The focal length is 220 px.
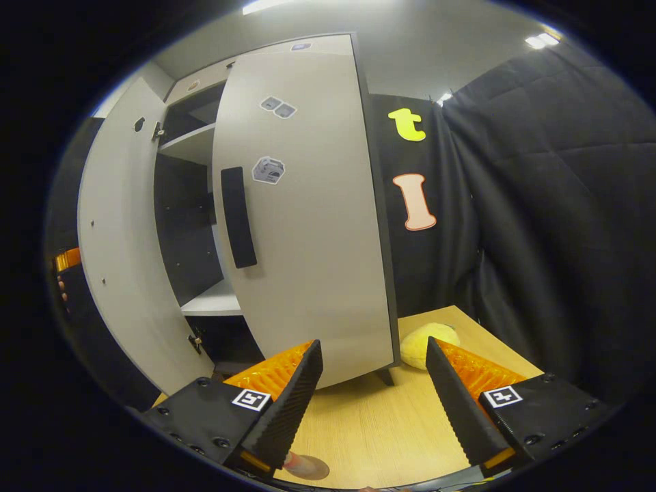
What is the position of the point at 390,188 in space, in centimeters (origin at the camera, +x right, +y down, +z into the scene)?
(27.8, -30.0, 93.5)

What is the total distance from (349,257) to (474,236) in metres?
0.888

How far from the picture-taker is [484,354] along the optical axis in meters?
0.487

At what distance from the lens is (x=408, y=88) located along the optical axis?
100.7 cm

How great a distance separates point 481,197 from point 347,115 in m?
0.883

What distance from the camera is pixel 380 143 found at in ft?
3.094

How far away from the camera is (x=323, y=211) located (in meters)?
0.327

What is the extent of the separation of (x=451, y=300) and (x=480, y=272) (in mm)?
226

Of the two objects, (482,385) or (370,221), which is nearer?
(482,385)

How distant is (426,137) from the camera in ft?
3.245

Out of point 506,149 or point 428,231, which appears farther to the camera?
point 428,231

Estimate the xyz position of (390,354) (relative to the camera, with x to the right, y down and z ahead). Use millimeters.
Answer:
(126, 269, 405)

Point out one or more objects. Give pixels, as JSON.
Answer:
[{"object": "light wooden desk", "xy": [378, 424]}]

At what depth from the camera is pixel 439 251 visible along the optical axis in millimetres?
964

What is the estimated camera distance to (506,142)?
1.956 ft

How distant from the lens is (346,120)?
1.038 ft

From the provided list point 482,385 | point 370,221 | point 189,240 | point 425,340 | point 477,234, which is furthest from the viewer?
point 477,234

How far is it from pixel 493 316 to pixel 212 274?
124.3cm
